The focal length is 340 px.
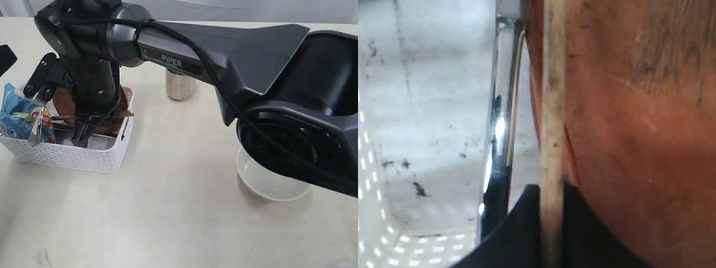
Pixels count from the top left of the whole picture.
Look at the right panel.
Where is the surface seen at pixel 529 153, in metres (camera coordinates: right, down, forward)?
(-0.004, 0.010, 0.177)

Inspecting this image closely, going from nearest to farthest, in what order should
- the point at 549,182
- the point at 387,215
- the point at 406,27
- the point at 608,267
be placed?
the point at 608,267, the point at 549,182, the point at 406,27, the point at 387,215

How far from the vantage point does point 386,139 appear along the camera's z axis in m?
0.166

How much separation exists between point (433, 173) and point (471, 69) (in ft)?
0.184

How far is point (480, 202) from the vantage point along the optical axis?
0.590 ft

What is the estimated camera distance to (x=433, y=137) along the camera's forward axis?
6.64 inches

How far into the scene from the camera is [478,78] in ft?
0.536

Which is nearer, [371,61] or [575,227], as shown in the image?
[575,227]

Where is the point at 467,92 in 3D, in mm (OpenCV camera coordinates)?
(-34, -20, 165)

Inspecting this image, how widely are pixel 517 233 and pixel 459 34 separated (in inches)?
4.20

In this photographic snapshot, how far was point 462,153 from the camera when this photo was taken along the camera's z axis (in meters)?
0.173

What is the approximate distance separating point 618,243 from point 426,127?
0.383ft

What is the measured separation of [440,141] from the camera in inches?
6.68

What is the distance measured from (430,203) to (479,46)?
0.084 m

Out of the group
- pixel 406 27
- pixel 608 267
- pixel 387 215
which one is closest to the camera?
pixel 608 267

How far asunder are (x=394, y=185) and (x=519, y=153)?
64mm

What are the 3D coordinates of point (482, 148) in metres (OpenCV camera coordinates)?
(-0.028, 0.007, 0.173)

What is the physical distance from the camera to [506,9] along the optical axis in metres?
0.154

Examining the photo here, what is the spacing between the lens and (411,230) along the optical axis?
7.08 inches

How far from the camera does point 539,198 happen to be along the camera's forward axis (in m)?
0.103

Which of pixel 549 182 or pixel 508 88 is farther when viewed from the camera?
pixel 508 88

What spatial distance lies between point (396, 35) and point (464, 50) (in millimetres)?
30

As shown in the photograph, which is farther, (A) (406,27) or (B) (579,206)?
(A) (406,27)
